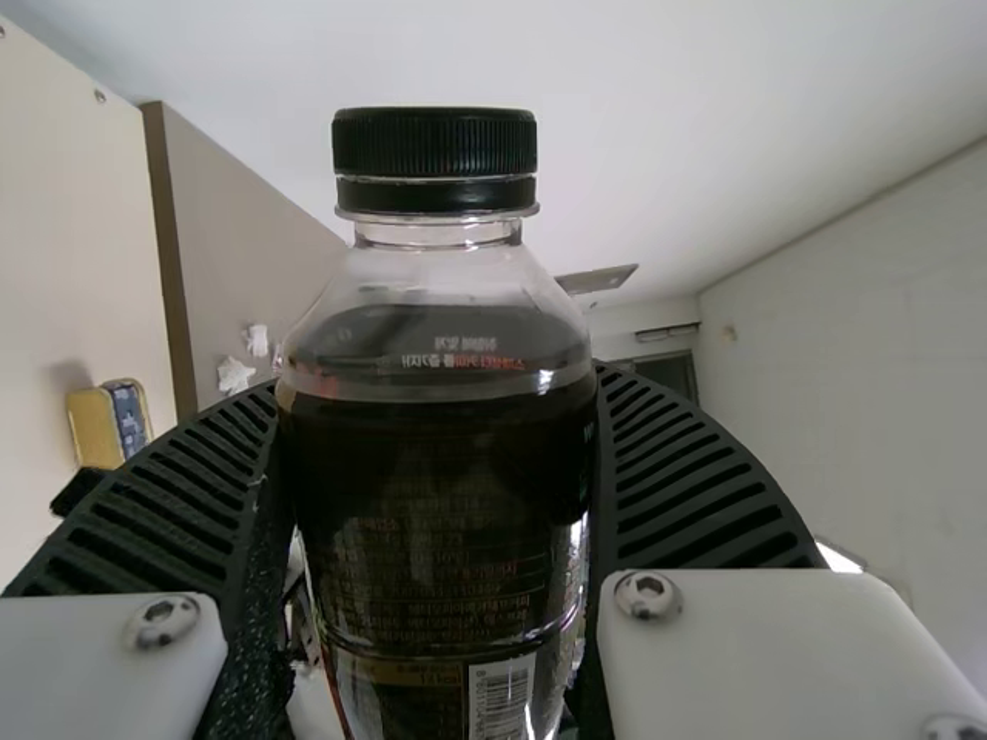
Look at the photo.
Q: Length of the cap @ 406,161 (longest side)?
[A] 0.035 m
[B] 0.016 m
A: [A]
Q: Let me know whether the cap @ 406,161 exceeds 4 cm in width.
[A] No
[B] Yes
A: [A]
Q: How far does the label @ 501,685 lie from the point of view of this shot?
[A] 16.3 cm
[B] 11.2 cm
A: [B]
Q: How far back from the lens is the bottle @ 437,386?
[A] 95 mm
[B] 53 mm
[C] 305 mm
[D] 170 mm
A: [A]
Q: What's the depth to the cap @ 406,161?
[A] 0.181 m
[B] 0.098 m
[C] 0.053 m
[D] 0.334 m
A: [B]
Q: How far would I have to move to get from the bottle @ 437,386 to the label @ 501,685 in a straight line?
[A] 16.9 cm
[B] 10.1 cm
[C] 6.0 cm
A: [C]
